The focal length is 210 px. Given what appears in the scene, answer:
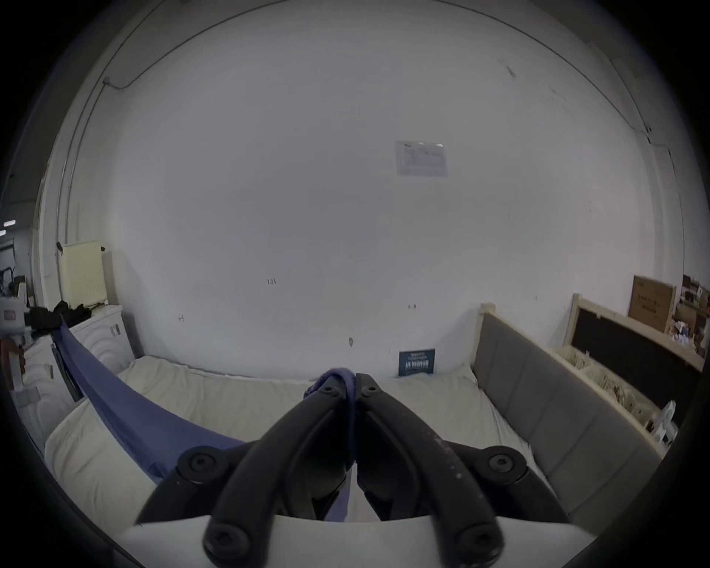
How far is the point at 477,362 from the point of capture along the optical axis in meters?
0.798

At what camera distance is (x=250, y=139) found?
2.453 ft

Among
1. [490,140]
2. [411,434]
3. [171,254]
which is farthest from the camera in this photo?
[171,254]

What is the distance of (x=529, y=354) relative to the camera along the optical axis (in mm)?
485

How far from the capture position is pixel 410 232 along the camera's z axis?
839 millimetres

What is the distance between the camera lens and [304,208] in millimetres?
821

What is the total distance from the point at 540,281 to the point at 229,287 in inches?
64.01

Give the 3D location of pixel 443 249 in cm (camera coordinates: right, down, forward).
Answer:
(38.3, -15.1, 85.0)

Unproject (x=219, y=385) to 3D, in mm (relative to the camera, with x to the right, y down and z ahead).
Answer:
(-650, 486, 795)

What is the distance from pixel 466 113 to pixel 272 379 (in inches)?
64.13

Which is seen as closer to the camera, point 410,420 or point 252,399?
point 410,420

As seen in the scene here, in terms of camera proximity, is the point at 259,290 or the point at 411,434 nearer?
the point at 411,434

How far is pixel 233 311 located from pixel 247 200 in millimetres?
525

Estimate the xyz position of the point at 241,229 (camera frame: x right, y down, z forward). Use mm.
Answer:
(-512, -248, 837)

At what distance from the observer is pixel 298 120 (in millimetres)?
734

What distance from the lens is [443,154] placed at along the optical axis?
0.764 metres

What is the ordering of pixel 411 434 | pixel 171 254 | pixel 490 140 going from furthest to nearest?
pixel 171 254, pixel 490 140, pixel 411 434

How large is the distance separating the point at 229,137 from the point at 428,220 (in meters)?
1.035

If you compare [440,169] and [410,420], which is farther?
[440,169]

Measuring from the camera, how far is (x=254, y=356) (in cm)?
95.5

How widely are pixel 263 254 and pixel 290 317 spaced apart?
0.309 metres

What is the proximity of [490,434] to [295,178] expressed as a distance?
47.65 inches

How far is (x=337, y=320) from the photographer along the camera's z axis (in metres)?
0.914
